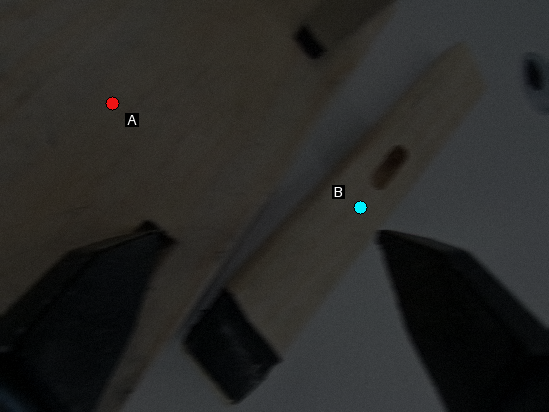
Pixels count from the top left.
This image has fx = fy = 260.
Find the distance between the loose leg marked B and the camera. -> about 129 millimeters
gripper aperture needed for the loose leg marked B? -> about 38 millimeters
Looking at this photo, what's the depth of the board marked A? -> about 100 millimeters
